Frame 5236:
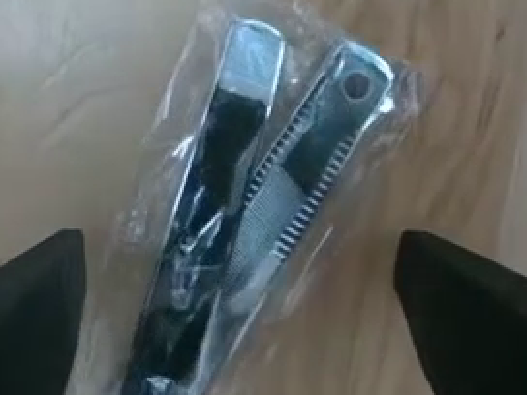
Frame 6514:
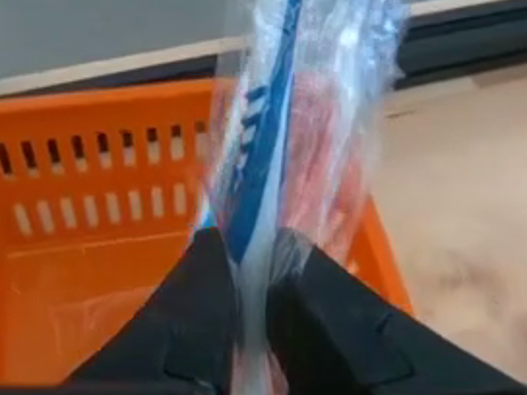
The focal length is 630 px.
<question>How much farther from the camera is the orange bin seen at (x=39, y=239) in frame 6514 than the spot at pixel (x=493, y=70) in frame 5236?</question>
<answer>8.7 cm.</answer>
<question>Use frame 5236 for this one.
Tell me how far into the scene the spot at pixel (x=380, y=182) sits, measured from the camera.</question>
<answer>11.1 cm.</answer>
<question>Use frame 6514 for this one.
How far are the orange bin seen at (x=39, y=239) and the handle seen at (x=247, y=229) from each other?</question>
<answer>11.7 cm.</answer>
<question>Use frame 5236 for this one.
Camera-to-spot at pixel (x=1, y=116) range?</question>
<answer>10.6 cm.</answer>
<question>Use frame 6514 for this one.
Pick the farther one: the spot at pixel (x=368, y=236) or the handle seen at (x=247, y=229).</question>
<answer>The spot at pixel (x=368, y=236).</answer>
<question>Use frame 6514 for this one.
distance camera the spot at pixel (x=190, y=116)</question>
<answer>17.1 cm.</answer>
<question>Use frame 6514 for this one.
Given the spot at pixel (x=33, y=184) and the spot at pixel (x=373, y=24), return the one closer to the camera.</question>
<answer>The spot at pixel (x=373, y=24).</answer>
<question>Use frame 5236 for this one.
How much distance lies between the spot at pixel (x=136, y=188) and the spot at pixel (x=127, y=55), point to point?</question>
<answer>2.3 cm.</answer>
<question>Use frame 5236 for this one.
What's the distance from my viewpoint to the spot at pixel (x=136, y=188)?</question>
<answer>11.0 cm.</answer>
